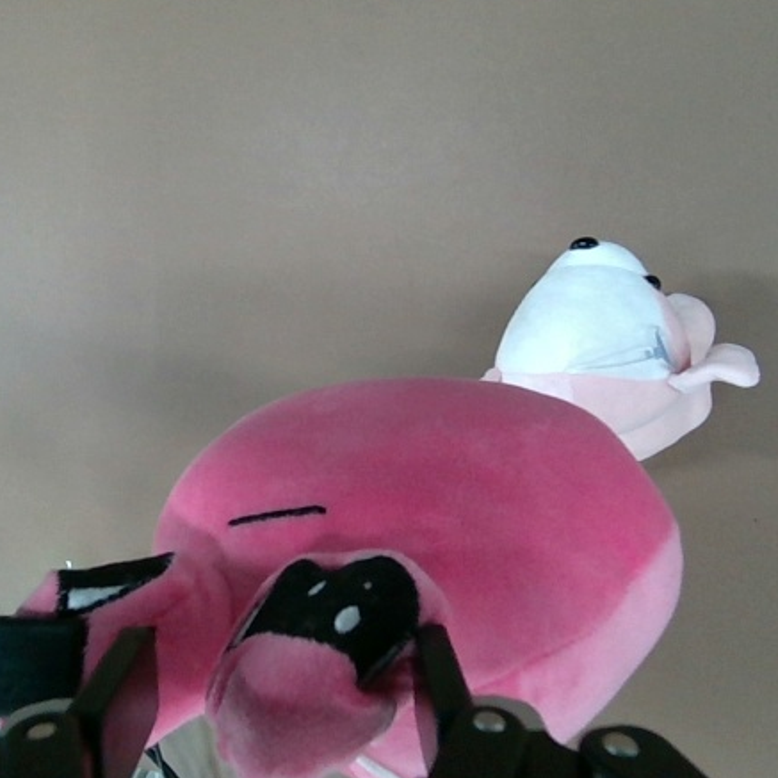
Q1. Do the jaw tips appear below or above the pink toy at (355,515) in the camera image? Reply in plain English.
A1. In the camera image, the jaw tips are below the pink toy at (355,515).

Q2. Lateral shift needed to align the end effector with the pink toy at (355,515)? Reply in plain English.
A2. My estimate is 1.8 cm right.

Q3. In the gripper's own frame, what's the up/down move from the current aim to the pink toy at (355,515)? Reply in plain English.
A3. 2.9 cm up relative to the gripper axis.

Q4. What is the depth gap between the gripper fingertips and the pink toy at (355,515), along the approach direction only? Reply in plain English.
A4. Something like 1.9 cm.

